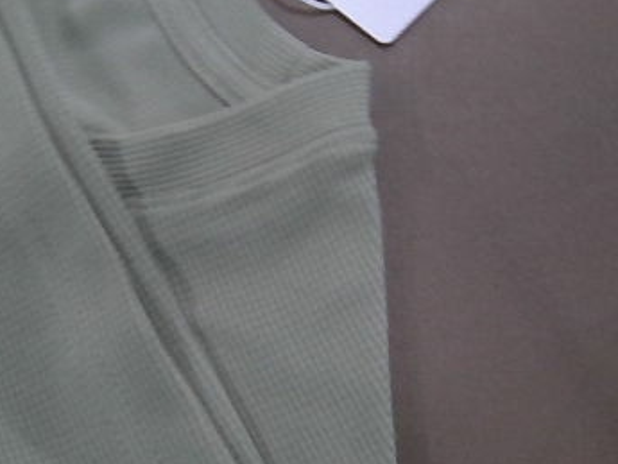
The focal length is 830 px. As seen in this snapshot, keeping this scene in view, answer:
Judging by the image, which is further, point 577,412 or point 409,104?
point 409,104

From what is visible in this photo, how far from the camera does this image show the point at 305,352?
208 mm

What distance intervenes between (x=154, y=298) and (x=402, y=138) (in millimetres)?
78

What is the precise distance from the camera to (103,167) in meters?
0.227

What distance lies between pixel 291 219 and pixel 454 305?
4.7 centimetres

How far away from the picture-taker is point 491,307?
0.683 feet

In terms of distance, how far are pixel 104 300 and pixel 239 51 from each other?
7.9 cm

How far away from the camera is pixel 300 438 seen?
202mm

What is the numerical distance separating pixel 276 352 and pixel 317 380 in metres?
0.013

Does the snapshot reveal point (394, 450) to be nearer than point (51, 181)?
Yes

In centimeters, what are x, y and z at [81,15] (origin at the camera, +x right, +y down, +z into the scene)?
(-6.6, -6.3, 24.3)

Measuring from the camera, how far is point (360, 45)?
0.769 feet

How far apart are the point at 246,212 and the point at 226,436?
59 mm

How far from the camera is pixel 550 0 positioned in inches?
9.15

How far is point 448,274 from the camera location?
21.2 cm

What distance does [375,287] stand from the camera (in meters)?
0.211

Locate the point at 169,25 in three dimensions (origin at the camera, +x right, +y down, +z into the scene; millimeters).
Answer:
(-40, -59, 239)

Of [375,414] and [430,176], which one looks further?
[430,176]

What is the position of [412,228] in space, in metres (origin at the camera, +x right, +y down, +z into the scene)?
(0.027, -0.001, 0.217)

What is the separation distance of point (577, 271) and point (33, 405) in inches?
5.59

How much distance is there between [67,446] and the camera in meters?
0.205
